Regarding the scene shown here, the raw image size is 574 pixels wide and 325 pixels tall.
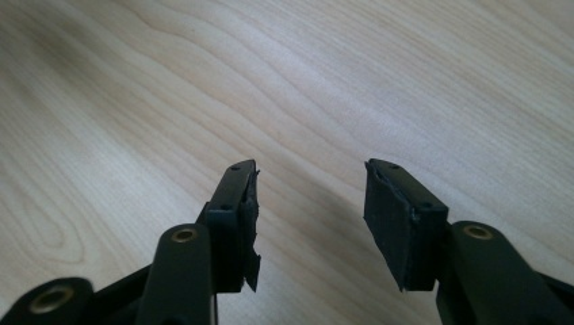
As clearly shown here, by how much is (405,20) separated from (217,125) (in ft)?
0.352

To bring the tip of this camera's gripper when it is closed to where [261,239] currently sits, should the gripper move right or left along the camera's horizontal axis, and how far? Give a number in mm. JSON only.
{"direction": "left", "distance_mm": 20}

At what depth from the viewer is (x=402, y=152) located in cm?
13.3

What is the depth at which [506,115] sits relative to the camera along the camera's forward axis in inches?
5.20

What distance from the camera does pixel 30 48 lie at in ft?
0.541

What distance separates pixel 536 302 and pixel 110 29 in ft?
0.673

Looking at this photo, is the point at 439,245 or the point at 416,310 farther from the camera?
the point at 416,310

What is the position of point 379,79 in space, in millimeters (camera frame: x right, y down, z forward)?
(45, -40, 142)

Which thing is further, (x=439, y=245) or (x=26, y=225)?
(x=26, y=225)

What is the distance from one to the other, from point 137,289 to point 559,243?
15.5 cm

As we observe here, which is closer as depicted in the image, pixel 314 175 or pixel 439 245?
pixel 439 245

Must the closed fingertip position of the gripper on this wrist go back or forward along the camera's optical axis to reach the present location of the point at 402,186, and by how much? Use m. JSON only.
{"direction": "back", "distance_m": 0.035}

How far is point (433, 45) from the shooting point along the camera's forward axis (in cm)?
14.2

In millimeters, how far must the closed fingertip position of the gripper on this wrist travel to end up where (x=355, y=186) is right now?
30

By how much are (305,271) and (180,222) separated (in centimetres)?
6.1

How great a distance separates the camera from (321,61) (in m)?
0.146

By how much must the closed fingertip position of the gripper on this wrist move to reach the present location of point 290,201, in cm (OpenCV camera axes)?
(-0.7, 1.1, 2.1)

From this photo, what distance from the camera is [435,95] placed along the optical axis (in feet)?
0.450

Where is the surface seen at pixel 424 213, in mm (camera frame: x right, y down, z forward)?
(32, 12, 67)

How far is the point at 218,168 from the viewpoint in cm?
14.0

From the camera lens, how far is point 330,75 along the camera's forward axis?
0.144 metres

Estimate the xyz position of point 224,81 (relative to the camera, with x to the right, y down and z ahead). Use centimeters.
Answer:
(-3.2, -4.1, 14.9)

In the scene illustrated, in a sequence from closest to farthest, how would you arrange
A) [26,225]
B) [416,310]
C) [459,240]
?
[459,240]
[416,310]
[26,225]

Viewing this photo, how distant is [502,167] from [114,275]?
18.1 cm

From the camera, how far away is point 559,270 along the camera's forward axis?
118 millimetres

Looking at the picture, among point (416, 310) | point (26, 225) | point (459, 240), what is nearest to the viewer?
point (459, 240)

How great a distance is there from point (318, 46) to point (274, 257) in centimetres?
10.4
